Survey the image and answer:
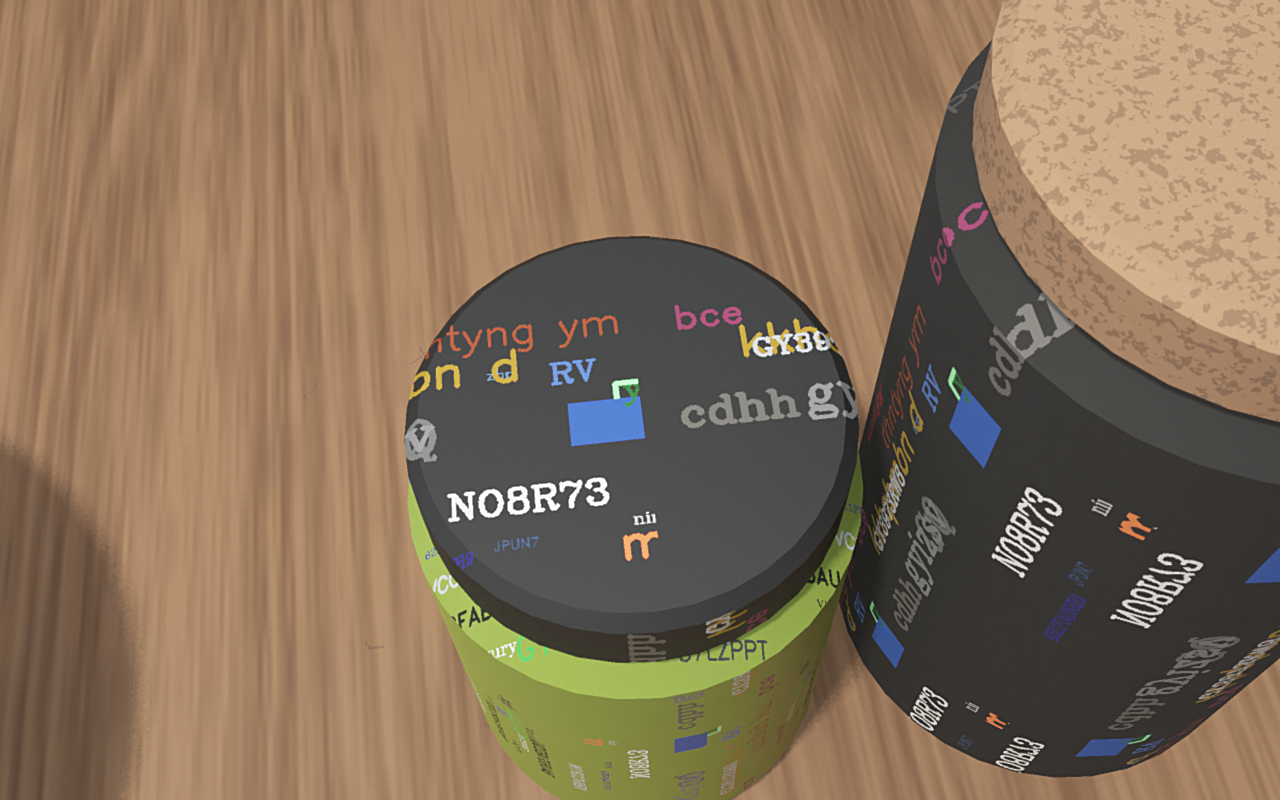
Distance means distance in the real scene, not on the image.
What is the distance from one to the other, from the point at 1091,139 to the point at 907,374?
5.3 centimetres

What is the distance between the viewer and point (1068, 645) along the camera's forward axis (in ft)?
0.625

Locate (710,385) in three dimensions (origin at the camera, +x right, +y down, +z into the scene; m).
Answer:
(0.010, -0.002, 0.180)

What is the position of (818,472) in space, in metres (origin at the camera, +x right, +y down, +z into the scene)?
(0.023, 0.009, 0.173)

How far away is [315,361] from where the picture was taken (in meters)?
0.300

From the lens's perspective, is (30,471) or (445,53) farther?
(445,53)

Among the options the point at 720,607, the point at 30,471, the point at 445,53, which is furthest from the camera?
the point at 445,53

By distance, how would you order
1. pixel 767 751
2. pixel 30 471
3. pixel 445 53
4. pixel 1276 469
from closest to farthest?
pixel 1276 469
pixel 767 751
pixel 30 471
pixel 445 53

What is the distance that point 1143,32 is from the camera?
146 mm

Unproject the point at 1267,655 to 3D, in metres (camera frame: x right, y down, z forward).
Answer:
(0.092, 0.038, 0.194)

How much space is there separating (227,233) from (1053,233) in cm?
23.2

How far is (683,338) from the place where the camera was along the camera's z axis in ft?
0.602

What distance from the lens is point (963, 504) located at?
181mm

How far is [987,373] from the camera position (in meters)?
0.158

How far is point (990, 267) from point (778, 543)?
4.3 centimetres

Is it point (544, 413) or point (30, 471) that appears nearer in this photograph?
point (544, 413)

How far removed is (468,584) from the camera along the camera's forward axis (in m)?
0.172

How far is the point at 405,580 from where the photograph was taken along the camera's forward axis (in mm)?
273

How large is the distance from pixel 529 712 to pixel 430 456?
47 millimetres

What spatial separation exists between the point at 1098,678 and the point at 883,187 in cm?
15.6

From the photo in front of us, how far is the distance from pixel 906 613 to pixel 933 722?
3.4cm

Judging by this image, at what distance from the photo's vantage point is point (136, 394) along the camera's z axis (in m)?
0.297

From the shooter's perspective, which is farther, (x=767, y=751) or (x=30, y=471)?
(x=30, y=471)
